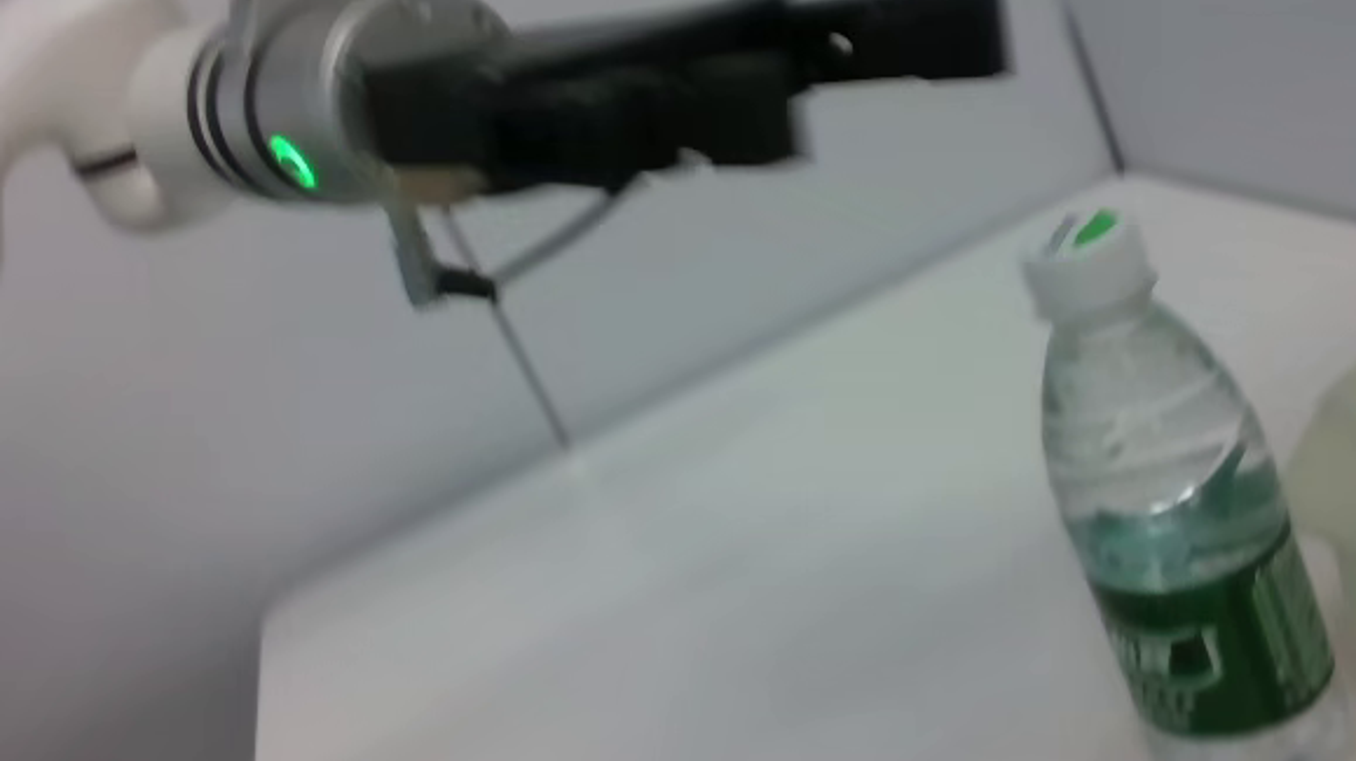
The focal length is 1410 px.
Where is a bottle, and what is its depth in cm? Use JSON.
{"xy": [1158, 453], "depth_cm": 37.3}
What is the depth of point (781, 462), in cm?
72.4
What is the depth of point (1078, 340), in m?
0.38
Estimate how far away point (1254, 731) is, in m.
0.40
